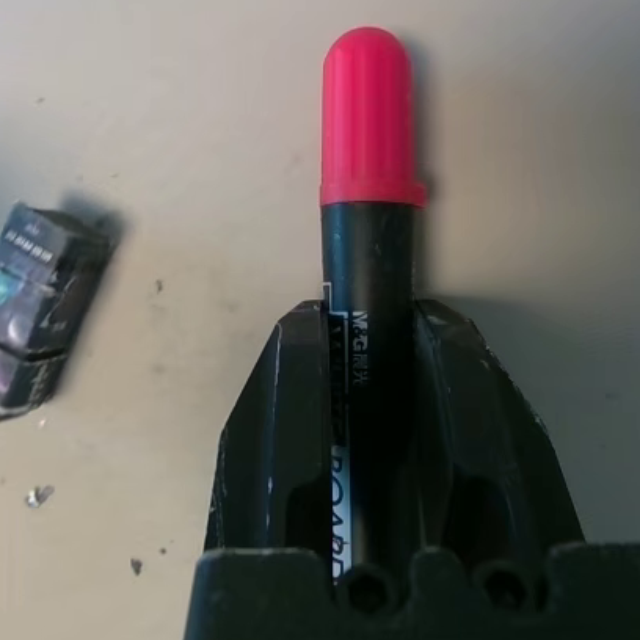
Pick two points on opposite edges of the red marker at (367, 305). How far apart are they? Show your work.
True size ≈ 1.6 cm
Opposite edges: (327, 305), (413, 305)
Size in pixels = 413 - 327 = 86 px
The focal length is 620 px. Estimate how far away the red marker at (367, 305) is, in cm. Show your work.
Depth = focal length × true size / size in pixels = 620 × 1.6 / 86 = 11.5 cm
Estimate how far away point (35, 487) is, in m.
0.139
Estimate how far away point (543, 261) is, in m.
0.118
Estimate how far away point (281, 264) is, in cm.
12.6
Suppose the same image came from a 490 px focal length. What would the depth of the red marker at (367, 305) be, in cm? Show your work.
Depth = focal length × true size / size in pixels = 490 × 1.6 / 86 = 9.1 cm
